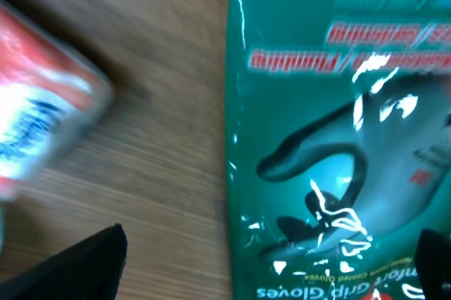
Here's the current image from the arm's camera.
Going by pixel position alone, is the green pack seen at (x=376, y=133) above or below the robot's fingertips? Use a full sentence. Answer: The green pack seen at (x=376, y=133) appears above the robot's fingertips in the photo.
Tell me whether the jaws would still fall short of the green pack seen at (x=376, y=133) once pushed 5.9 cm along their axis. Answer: no
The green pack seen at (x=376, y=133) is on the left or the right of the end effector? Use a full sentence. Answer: To line up with the green pack seen at (x=376, y=133), the gripper must shift right.
